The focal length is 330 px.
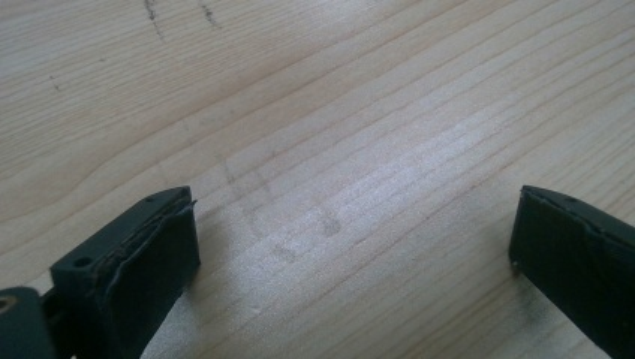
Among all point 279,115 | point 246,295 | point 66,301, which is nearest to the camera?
point 66,301

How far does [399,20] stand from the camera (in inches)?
5.22

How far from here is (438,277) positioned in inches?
3.74

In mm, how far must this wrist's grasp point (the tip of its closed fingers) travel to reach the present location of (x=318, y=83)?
45

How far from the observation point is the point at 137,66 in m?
0.125

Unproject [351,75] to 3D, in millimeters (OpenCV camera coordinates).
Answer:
(13, -39, 122)

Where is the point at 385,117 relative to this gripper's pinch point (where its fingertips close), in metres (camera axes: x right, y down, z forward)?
(0.014, -0.030, 0.002)

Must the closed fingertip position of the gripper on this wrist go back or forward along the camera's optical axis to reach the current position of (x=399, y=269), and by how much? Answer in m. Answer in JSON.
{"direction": "back", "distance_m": 0.017}

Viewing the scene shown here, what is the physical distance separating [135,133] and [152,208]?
0.054 metres

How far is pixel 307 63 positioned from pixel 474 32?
0.068m

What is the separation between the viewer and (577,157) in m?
0.109

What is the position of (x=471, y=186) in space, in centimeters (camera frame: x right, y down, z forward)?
(5.0, 0.2, 10.6)

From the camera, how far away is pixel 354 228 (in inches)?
3.97

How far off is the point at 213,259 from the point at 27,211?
0.064 m

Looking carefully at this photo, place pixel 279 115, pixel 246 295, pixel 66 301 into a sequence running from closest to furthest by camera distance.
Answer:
pixel 66 301, pixel 246 295, pixel 279 115

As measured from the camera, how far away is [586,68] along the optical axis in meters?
0.123

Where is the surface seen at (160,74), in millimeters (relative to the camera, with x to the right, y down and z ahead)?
(-60, -41, 124)

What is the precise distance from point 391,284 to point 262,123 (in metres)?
0.068

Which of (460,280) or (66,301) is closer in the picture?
(66,301)

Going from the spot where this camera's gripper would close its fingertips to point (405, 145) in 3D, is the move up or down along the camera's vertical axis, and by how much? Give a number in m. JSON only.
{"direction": "up", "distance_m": 0.019}

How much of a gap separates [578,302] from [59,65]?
0.584ft

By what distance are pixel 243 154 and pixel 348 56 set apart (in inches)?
2.21

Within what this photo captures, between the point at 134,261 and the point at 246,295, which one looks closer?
the point at 134,261

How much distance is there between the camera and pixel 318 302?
93 mm

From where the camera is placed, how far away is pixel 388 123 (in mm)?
115

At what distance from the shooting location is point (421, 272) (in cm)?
9.6

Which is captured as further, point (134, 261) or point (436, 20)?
point (436, 20)
